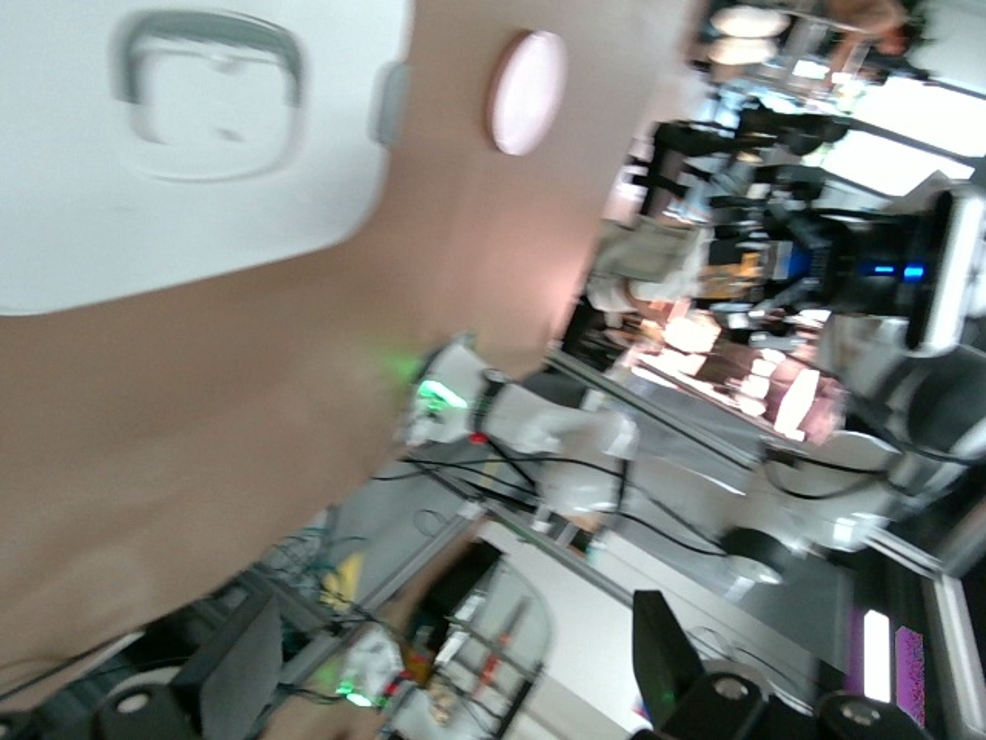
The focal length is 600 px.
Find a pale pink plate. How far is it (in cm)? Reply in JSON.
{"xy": [526, 93], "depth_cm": 93.9}
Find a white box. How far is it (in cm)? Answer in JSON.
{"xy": [170, 154], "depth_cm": 35.3}
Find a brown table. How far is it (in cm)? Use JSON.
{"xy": [233, 432], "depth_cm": 75.6}
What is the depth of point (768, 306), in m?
0.456
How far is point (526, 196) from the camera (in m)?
1.160
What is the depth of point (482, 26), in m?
0.791
